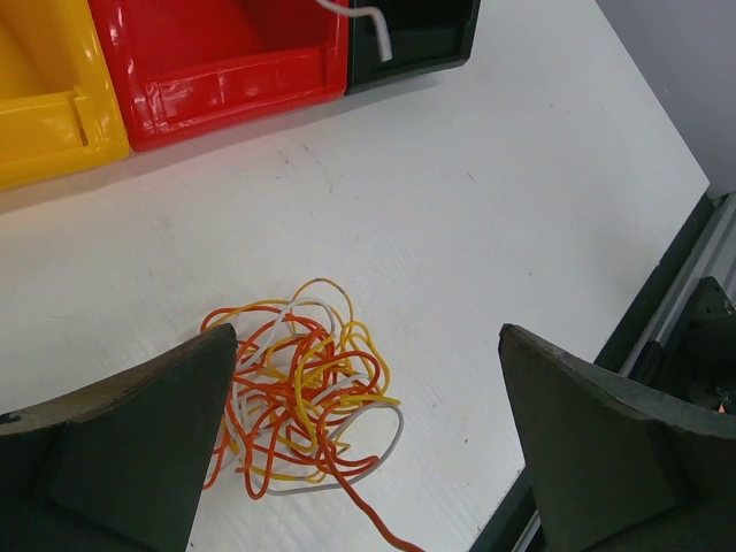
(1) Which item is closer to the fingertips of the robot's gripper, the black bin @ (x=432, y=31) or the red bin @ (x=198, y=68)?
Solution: the red bin
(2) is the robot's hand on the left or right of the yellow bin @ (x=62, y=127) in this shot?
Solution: right
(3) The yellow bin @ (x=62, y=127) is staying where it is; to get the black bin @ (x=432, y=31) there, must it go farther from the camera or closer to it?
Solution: closer
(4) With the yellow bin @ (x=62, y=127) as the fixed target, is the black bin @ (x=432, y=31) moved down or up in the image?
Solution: down
